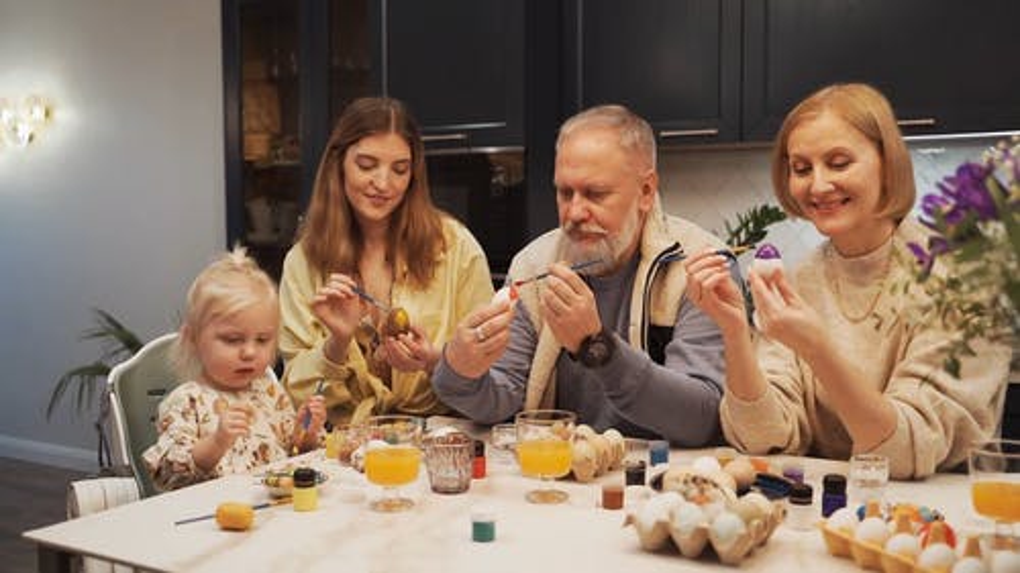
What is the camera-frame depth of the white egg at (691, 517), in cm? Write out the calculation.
Edge pixels: (670, 520), (707, 520)
Real size parallel to the image plane ≈ 4.8 cm
Size in pixels = 707 − 670 = 37 px
Focal length ≈ 1020 px
Depth = focal length × real size / size in pixels = 1020 × 4.8 / 37 = 132.3 cm
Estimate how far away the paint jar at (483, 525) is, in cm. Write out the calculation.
Edge pixels: (483, 507), (483, 543)
Real size parallel to the image plane ≈ 5.0 cm
Size in pixels = 543 − 507 = 36 px
Depth = focal length × real size / size in pixels = 1020 × 5.0 / 36 = 141.7 cm
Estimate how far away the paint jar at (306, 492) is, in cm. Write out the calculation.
Edge pixels: (305, 466), (304, 511)
Real size parallel to the image plane ≈ 7.0 cm
Size in pixels = √((305 − 304)² + (511 − 466)²) = 45 px
Depth = focal length × real size / size in pixels = 1020 × 7.0 / 45 = 158.7 cm
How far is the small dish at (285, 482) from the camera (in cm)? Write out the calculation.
Edge pixels: (263, 486), (327, 476)
Real size parallel to the image plane ≈ 10.2 cm
Size in pixels = √((327 − 263)² + (486 − 476)²) = 65 px
Depth = focal length × real size / size in pixels = 1020 × 10.2 / 65 = 160.1 cm
